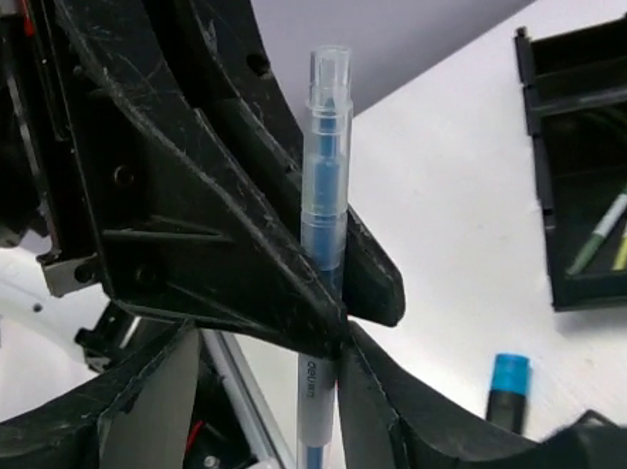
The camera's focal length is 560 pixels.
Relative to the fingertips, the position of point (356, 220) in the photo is higher.
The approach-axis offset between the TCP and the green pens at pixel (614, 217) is 255 millimetres.
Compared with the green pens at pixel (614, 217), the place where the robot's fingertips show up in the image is lower.
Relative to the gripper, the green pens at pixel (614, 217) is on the right.
